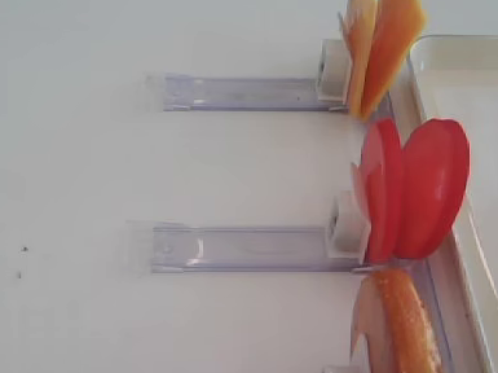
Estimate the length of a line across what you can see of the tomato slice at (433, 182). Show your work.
Physical size ≈ 7.5 cm
Endpoints: (427, 256), (439, 120)
Apparent size = sqrt((439 - 427)^2 + (256 - 120)^2) = 137 px
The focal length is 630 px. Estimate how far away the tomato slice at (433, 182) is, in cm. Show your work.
Distance from the camera = focal length * physical size / apparent size = 630 * 7.5 / 137 = 34.5 cm
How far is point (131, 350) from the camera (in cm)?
34.8
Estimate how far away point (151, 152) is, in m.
0.439
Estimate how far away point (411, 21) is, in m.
0.401
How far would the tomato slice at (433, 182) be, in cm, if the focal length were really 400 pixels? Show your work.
Distance from the camera = focal length * physical size / apparent size = 400 * 7.5 / 137 = 21.9 cm
